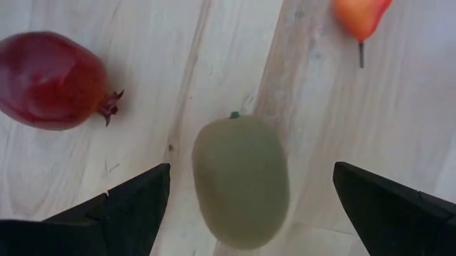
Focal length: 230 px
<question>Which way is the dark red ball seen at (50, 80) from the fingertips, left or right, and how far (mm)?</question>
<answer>87 millimetres to the left.</answer>
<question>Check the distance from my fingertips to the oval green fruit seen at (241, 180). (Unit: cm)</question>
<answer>Approximately 0.8 centimetres.</answer>
